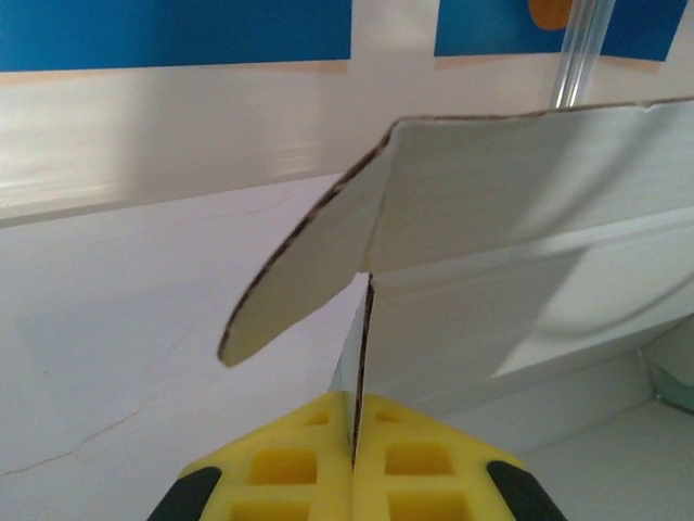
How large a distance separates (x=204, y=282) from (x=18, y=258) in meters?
0.17

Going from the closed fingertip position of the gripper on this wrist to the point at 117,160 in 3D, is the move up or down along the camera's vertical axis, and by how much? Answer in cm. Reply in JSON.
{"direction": "up", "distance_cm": 13.9}

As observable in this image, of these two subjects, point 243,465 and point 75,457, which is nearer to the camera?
point 243,465

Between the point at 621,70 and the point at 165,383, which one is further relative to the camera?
the point at 621,70

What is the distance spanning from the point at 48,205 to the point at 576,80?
0.75 meters

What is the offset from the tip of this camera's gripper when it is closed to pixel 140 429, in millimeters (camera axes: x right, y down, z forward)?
(-104, 49, 116)

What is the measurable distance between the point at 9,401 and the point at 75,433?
0.05m

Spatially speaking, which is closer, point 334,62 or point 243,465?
point 243,465

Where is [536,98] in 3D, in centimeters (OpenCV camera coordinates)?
(30.3, -26.0, 68.1)

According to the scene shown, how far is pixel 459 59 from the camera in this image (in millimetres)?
582

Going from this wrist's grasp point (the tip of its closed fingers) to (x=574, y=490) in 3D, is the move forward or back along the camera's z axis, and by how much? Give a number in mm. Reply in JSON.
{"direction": "forward", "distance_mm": 88}

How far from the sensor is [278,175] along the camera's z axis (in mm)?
534

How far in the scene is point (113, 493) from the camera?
182 millimetres

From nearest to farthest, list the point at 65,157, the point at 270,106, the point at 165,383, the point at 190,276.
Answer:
the point at 165,383, the point at 190,276, the point at 65,157, the point at 270,106

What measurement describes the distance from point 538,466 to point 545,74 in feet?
2.15

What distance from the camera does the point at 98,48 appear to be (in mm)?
395

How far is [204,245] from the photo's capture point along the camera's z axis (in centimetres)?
37.2

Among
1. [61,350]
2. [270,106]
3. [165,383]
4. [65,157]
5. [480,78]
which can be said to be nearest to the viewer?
[165,383]

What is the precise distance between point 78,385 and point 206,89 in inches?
13.17

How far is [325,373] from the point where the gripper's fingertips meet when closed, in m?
0.15

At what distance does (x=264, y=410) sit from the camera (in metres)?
0.22

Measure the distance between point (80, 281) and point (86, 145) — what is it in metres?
0.18

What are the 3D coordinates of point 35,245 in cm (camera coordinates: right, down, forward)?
(-27.1, -1.2, 36.6)

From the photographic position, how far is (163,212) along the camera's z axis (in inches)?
16.91

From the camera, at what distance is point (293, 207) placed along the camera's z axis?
444 mm

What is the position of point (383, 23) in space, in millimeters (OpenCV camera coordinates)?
(43, -285, 511)

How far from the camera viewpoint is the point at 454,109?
2.018 ft
